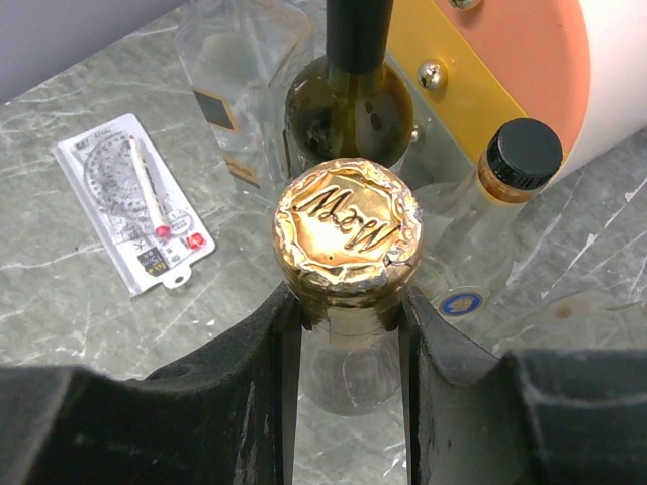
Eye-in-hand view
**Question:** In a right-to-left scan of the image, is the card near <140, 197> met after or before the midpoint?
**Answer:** after

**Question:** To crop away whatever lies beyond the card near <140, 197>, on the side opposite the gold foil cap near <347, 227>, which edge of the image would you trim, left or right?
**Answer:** left

